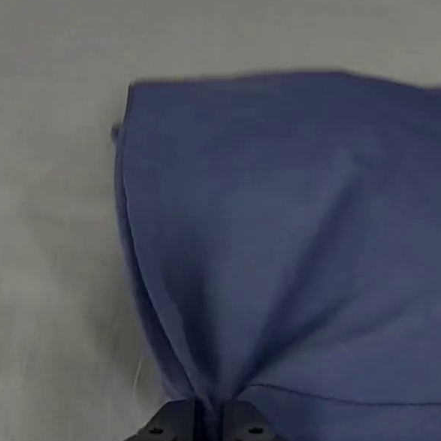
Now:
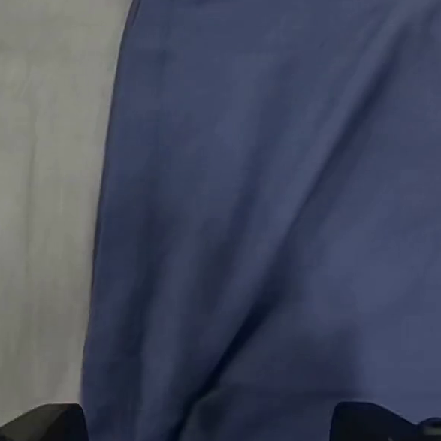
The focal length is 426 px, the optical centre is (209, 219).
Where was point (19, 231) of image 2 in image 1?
out of view
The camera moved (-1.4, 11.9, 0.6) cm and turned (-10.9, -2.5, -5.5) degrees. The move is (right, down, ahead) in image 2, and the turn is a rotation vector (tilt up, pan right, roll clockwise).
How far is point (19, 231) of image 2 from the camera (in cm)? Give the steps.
Match in image 1: out of view, so can't triangulate
Estimated depth ≈ 16.1 cm
